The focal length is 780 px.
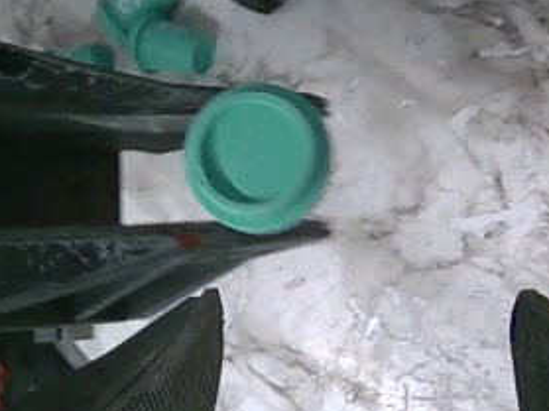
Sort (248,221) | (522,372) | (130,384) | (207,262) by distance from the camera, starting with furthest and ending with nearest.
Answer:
(207,262), (248,221), (522,372), (130,384)

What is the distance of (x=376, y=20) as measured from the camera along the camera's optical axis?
40.6 centimetres

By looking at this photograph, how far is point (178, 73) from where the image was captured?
471 mm

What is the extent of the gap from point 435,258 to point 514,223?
0.044 m

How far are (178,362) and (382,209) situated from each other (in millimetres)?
284

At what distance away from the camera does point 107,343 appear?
0.518 m

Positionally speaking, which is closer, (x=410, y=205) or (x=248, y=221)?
(x=248, y=221)

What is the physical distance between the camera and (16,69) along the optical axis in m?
0.198

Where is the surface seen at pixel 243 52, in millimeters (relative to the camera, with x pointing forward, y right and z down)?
(459, -17, -89)

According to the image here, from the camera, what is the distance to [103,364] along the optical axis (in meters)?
0.109

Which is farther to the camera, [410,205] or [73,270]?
[410,205]

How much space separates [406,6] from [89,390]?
0.334 m

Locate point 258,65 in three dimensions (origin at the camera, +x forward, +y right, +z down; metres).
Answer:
(0.451, -0.008, -0.080)

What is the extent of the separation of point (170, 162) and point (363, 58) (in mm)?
144

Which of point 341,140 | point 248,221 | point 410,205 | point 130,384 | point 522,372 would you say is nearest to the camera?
point 130,384

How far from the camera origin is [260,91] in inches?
7.47

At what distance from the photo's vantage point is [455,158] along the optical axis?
37.4 centimetres

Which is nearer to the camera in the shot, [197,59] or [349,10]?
[349,10]

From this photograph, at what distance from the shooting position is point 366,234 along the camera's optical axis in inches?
15.80

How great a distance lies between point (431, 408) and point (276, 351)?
0.321ft

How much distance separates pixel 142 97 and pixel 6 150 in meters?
0.046

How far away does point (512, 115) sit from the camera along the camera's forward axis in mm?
358

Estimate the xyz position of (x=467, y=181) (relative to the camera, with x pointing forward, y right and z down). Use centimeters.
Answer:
(37.0, 9.4, -1.2)
